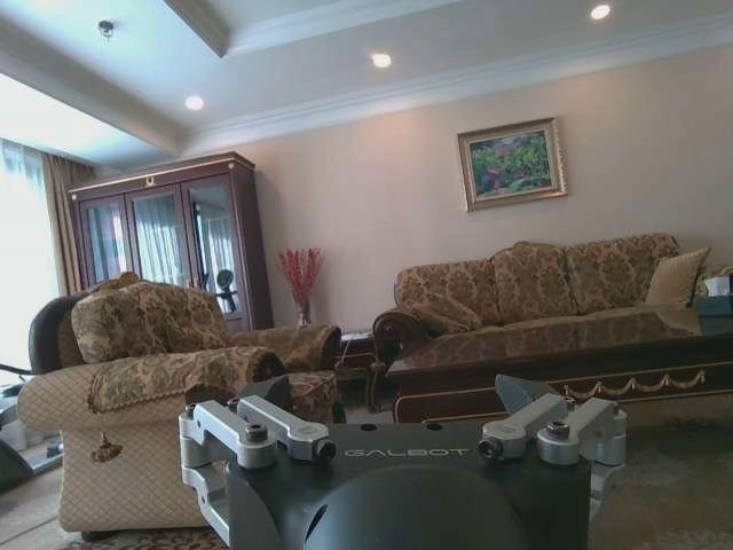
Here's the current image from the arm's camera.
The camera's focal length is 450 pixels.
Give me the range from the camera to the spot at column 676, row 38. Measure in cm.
336.2
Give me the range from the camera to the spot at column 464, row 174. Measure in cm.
361.0
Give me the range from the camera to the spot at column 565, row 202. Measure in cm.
349.4
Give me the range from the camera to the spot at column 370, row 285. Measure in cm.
373.6
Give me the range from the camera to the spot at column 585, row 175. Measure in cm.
346.9
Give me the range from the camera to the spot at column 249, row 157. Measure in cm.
391.3
